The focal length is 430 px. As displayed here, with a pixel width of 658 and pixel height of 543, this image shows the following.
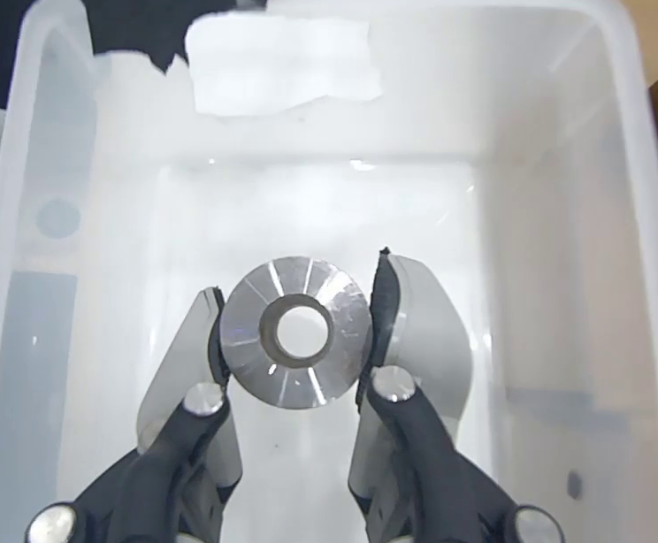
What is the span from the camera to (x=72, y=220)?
0.494 feet

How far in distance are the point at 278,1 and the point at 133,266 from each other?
141 mm

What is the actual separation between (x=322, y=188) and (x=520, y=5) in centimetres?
11.6

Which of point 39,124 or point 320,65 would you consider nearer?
point 39,124

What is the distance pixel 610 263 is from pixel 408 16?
0.10m

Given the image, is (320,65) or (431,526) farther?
(320,65)

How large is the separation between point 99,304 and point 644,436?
225mm

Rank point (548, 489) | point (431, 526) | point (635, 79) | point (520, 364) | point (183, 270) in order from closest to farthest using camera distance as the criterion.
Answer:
point (431, 526) → point (635, 79) → point (548, 489) → point (520, 364) → point (183, 270)

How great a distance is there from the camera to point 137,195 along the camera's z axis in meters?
0.22

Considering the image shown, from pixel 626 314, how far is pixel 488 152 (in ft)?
0.39

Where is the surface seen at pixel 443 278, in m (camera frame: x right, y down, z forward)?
(0.056, 0.003, 0.213)

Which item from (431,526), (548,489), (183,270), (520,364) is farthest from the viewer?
(183,270)

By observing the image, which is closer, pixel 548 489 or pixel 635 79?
pixel 635 79

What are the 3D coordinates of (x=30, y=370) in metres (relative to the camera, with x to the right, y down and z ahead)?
(-0.092, 0.030, 0.123)

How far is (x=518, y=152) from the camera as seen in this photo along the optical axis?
0.637 feet

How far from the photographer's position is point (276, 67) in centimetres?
16.3

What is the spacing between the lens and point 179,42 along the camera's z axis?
0.15 m

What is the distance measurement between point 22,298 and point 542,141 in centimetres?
19.5

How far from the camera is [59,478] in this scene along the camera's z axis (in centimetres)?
18.6

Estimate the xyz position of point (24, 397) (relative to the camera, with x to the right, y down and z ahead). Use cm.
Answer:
(-9.1, 3.7, 11.9)

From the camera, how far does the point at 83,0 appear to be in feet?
0.44

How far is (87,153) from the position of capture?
0.16 m

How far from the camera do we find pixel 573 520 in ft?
0.46
